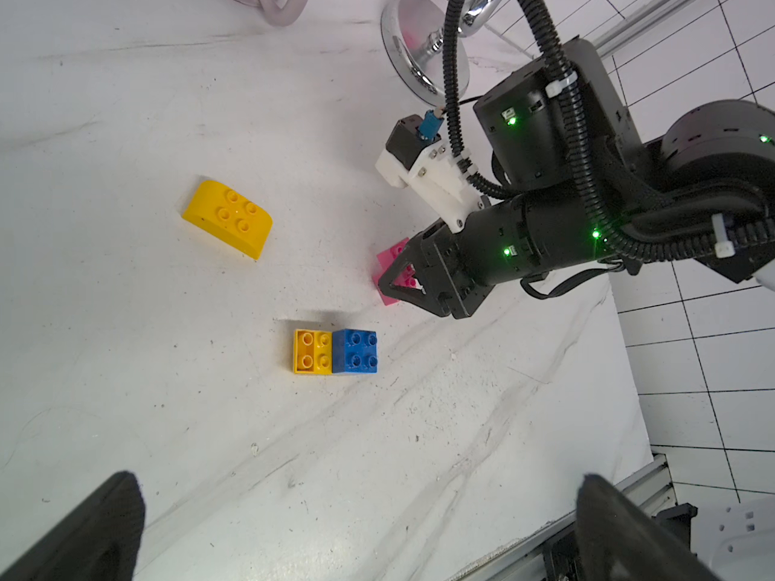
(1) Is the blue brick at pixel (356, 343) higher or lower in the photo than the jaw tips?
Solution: higher
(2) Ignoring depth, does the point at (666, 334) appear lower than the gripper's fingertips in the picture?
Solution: no
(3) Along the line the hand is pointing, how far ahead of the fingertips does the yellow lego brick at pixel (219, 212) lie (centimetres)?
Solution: approximately 22 cm
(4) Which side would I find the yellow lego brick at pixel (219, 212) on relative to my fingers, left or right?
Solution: left
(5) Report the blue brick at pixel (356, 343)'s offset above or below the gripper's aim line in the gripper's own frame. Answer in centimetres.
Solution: 11 cm down
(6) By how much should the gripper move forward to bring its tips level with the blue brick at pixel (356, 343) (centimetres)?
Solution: approximately 20 cm
